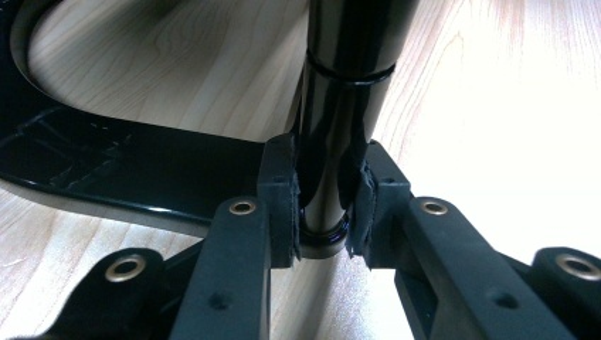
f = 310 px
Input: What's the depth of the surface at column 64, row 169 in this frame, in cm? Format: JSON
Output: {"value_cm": 10.3}
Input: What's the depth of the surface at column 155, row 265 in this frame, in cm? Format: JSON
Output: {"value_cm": 6.0}
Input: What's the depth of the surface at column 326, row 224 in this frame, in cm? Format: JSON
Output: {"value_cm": 9.4}
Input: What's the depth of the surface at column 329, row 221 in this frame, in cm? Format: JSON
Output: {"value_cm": 9.3}
